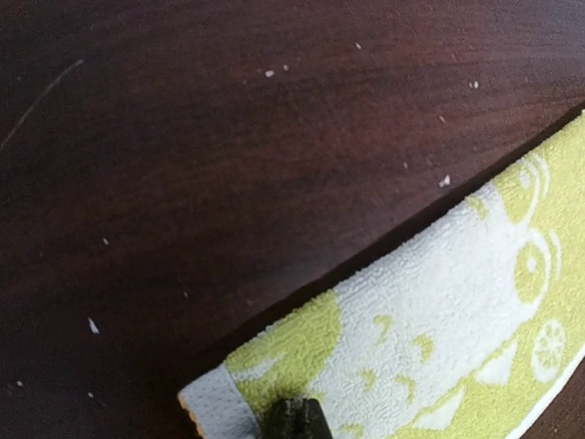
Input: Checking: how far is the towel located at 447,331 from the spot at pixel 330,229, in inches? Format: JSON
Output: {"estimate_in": 2.2}
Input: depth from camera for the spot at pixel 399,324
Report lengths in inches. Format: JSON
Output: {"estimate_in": 4.0}
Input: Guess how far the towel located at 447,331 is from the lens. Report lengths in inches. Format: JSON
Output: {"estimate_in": 4.2}
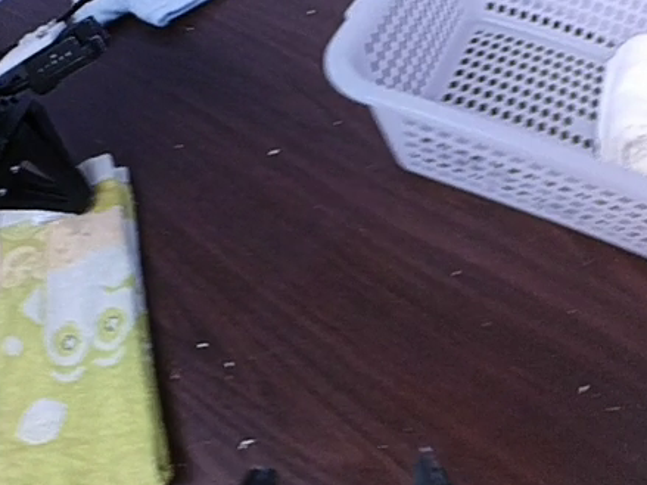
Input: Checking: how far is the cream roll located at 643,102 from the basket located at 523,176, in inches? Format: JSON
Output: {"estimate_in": 4.7}
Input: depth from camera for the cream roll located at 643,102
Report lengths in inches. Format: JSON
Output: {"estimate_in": 11.0}
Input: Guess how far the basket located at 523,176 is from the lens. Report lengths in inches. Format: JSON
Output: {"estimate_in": 10.3}
